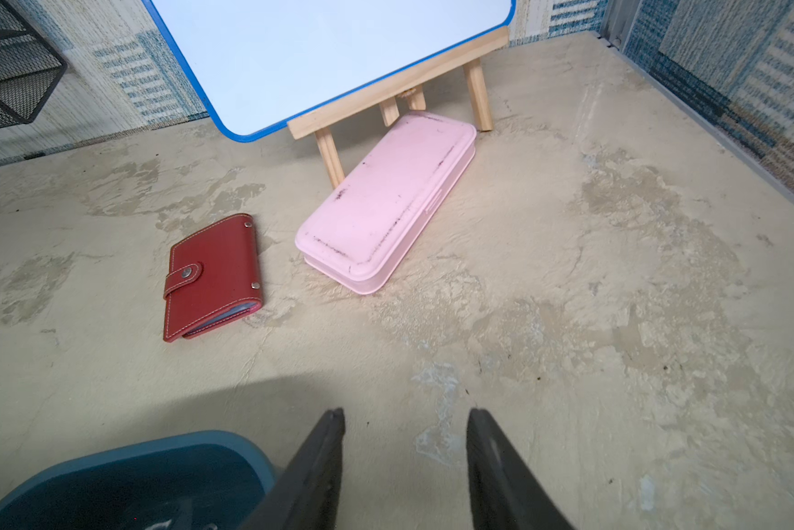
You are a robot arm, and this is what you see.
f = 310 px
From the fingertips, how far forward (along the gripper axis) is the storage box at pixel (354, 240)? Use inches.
Looks like 6.7 inches.
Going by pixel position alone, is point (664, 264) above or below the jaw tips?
In the picture, point (664, 264) is above the jaw tips.
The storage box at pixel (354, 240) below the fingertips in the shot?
No.
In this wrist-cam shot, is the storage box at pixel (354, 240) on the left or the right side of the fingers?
For the storage box at pixel (354, 240), it's left.
